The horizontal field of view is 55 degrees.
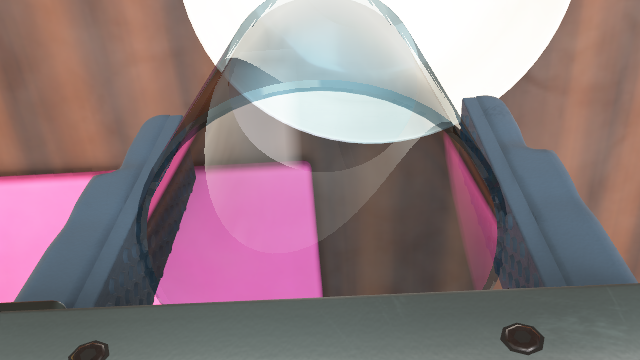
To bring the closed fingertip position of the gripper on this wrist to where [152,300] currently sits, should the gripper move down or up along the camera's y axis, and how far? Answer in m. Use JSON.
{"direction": "down", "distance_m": 0.036}

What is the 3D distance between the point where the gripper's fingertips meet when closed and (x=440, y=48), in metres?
0.190

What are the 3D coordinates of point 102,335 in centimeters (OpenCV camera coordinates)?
(-2.7, 1.9, 7.5)

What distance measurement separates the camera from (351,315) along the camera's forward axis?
0.246 feet

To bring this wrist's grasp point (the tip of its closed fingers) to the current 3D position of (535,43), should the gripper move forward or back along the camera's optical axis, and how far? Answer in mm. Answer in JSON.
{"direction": "forward", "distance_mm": 130}

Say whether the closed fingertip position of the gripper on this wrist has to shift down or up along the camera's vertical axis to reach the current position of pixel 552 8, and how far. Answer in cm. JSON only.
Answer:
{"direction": "up", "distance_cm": 6.9}

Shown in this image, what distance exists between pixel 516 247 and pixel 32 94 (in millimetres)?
336

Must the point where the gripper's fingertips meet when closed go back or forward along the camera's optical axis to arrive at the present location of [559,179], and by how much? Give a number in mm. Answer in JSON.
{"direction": "back", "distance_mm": 44}

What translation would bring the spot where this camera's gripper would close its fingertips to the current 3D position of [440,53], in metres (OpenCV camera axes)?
(0.064, -0.058, 0.169)

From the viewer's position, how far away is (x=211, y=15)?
29.7 centimetres

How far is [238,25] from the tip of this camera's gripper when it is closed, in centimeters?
17.2

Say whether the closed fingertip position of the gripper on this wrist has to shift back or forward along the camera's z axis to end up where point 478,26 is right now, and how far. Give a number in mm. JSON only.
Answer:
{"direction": "forward", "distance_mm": 159}

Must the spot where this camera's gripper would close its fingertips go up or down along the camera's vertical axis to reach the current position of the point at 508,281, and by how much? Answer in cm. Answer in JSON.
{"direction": "down", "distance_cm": 3.0}

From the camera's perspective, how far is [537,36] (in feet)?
0.961

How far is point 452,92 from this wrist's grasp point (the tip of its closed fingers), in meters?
0.175

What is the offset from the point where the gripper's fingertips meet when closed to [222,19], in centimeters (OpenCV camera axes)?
(-4.9, -6.9, 14.1)

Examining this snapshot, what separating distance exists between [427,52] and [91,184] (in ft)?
0.787

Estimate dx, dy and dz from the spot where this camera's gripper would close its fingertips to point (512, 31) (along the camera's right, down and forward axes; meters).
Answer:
(0.095, -0.063, 0.144)

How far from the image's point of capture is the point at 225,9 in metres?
0.308
